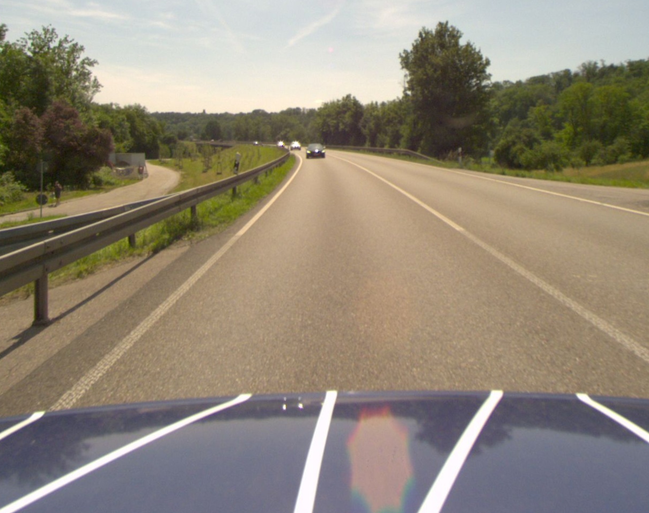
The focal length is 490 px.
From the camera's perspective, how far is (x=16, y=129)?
4461 cm

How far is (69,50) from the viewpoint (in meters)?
63.7

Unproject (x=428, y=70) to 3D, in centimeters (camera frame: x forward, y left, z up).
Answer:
(3429, -796, 1376)

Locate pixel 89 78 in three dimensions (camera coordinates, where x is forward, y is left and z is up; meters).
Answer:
(68.22, 34.07, 25.76)

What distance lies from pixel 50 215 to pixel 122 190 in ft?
68.4

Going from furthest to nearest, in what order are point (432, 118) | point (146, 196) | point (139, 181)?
point (139, 181) > point (146, 196) > point (432, 118)

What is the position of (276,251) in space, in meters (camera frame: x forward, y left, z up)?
(7.74, 0.71, 0.10)

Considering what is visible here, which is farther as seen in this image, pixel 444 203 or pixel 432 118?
pixel 432 118

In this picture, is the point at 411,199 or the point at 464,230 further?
the point at 411,199

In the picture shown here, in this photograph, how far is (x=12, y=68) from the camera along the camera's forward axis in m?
57.5

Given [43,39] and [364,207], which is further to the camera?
[43,39]

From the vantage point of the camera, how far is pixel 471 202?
1236cm

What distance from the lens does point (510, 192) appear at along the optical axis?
46.3 feet

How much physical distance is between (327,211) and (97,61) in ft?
235

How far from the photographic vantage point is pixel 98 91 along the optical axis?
71201 mm

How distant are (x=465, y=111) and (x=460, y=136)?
12.2 ft

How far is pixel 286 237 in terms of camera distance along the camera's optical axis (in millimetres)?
8842

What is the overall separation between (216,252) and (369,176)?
47.2 feet

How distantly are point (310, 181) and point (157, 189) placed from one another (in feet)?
101

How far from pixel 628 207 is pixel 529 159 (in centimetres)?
6593

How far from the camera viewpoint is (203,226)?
9.43 meters

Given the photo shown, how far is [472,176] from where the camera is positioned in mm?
20168

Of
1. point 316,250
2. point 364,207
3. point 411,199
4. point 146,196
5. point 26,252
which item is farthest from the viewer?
point 146,196
